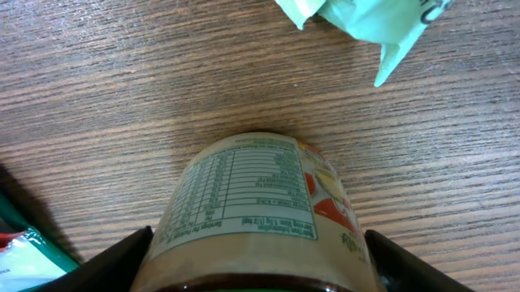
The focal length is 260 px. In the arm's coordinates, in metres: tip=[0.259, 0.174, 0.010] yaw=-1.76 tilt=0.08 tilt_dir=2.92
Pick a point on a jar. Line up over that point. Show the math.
Jar: pixel (260, 195)
Where the gripper would land: (257, 200)
Offset right in the picture ≈ 0.001 m
Offset up in the picture ≈ 0.033 m
Picture right, in the arm's axes = (cos(yaw), sin(yaw)) = (cos(-1.76), sin(-1.76)) = (-0.188, -0.982)
Picture up, in the arm's axes = (-sin(yaw), cos(yaw)) = (0.982, -0.188)
Move = offset right × picture right + offset up × picture up = 0.001 × (-0.188, -0.982) + 0.033 × (0.982, -0.188) = (0.032, -0.007) m
Target = tip + move = (0.259, 0.174) + (0.032, -0.007) = (0.291, 0.167) m
Distance to move = √(0.032² + (-0.007)²) = 0.033 m
Lined up already (within 0.02 m)? 0.033 ≥ 0.02, so no
